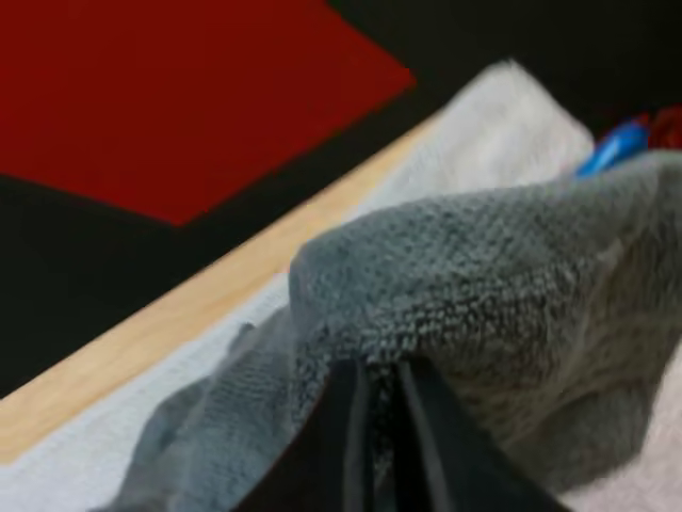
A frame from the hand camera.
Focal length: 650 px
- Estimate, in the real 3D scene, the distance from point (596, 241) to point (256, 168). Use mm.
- Around 619 mm.
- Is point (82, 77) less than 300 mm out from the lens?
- No
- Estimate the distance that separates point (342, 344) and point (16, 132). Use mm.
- Roughly 530 mm.
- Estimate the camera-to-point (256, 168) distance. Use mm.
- I'd estimate 720 mm.
